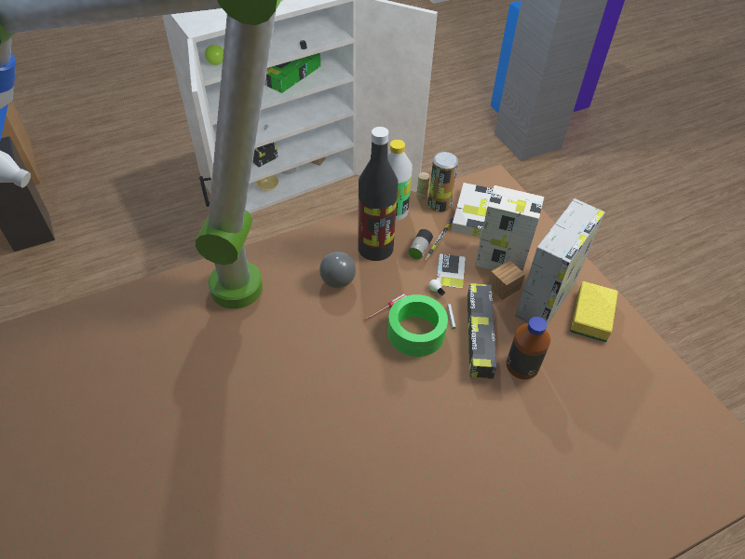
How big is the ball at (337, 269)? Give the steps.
Physical size ≈ 6.9 cm
Endpoints: (319, 269), (355, 269)
Apparent size = 355 - 319 = 36 px
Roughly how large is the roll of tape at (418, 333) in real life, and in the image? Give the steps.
Physical size ≈ 11.9 cm
Endpoints: (418, 294), (418, 356)
Apparent size = 356 - 294 = 62 px
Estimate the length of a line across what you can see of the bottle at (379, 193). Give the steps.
Physical size ≈ 7.3 cm
Endpoints: (358, 193), (396, 194)
Apparent size = √((396 - 358)² + (194 - 193)²) = 38 px
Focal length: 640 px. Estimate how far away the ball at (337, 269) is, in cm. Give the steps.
Depth = focal length · physical size / apparent size = 640 · 6.9 / 36 = 122.7 cm
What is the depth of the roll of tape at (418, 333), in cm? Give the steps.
Depth = focal length · physical size / apparent size = 640 · 11.9 / 62 = 122.8 cm
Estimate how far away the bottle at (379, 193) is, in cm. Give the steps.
Depth = focal length · physical size / apparent size = 640 · 7.3 / 38 = 122.9 cm
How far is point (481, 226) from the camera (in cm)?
137.2
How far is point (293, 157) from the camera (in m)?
2.37
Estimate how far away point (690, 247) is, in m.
2.34
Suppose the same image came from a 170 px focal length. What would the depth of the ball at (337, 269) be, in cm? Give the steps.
Depth = focal length · physical size / apparent size = 170 · 6.9 / 36 = 32.6 cm
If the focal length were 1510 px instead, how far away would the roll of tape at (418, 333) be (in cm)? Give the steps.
Depth = focal length · physical size / apparent size = 1510 · 11.9 / 62 = 289.8 cm
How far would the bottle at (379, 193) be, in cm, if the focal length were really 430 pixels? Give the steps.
Depth = focal length · physical size / apparent size = 430 · 7.3 / 38 = 82.6 cm
